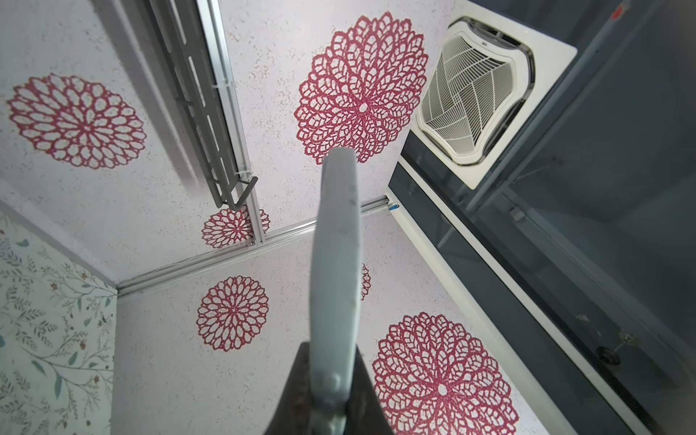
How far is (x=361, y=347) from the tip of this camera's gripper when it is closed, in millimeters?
693

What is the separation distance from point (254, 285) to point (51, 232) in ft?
1.57

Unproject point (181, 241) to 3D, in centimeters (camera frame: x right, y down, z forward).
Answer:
(-43.1, 7.2, 72.4)

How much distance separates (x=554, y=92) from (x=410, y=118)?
1.20 m

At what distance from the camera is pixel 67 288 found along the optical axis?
0.51m

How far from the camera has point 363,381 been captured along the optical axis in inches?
2.75

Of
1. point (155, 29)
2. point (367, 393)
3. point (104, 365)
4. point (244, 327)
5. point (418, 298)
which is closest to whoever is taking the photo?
point (367, 393)

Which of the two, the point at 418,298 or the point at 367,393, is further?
the point at 418,298

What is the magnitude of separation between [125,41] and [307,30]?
29.6cm

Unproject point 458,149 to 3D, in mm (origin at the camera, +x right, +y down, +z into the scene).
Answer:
(1062, -505, 1974)

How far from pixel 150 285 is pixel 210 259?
179 mm

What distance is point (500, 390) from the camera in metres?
0.67

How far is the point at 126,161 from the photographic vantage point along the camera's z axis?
0.50m

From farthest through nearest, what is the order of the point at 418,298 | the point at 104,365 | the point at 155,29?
the point at 418,298, the point at 104,365, the point at 155,29

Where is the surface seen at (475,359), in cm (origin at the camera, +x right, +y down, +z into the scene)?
(43.4, 39.2, 71.0)

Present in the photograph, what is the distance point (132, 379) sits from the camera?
2.044 feet

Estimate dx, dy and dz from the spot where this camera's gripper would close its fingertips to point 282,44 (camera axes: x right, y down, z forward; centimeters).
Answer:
(-8.4, -35.5, 36.8)

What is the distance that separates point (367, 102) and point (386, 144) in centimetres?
18.5

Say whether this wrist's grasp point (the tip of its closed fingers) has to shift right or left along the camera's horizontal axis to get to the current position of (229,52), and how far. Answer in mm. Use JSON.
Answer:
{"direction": "left", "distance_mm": 174}

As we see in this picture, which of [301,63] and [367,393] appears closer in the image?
[367,393]

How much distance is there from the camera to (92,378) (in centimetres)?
50.8

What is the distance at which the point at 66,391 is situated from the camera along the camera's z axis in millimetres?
439

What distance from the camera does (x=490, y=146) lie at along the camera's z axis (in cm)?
172.6

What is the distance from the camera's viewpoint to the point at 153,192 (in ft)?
1.88

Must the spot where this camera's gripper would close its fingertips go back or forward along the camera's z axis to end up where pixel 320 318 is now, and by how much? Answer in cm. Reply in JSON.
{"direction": "back", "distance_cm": 3.3}

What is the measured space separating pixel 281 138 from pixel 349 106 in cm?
19.2

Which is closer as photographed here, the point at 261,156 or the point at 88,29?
the point at 88,29
